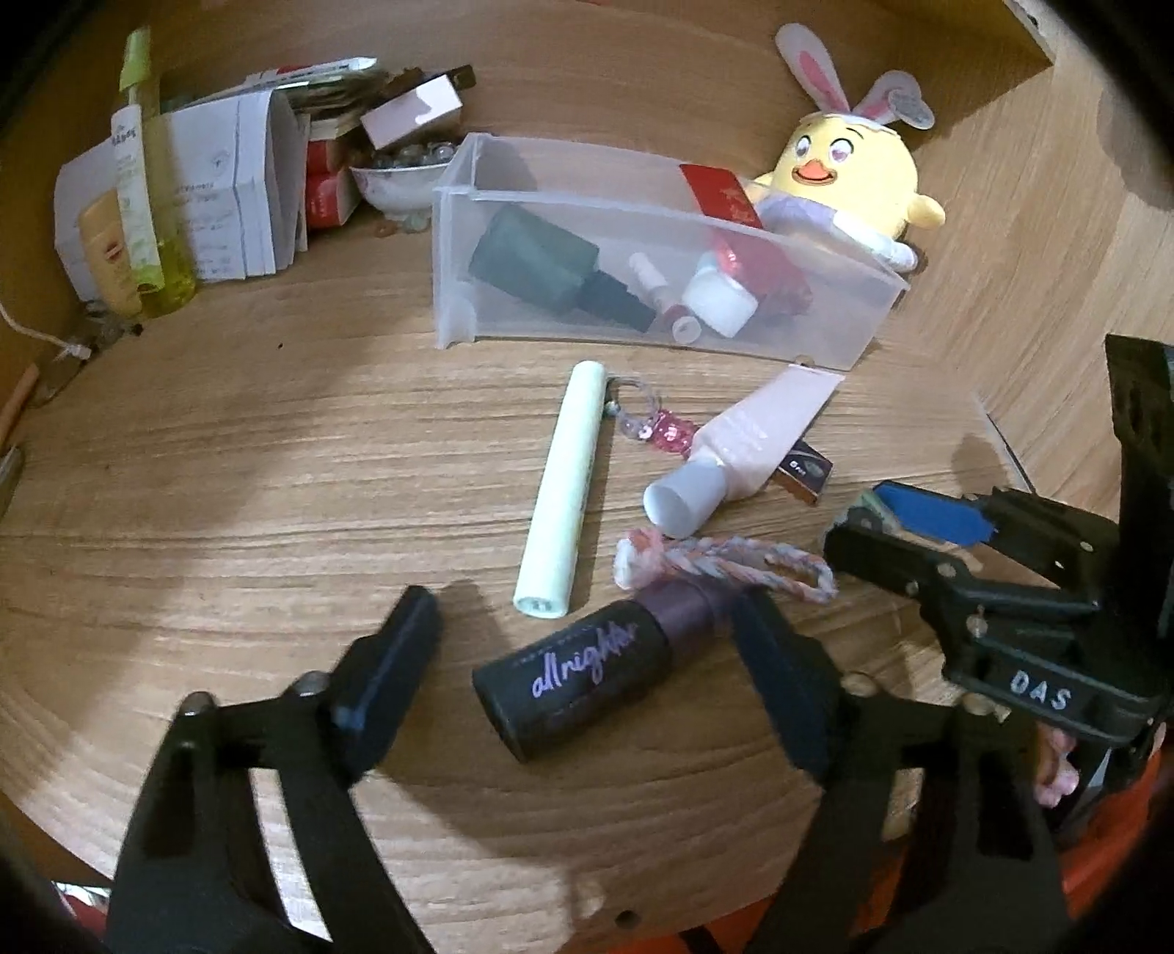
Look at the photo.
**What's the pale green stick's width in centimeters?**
about 1.6 cm

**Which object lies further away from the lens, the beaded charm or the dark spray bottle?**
the beaded charm

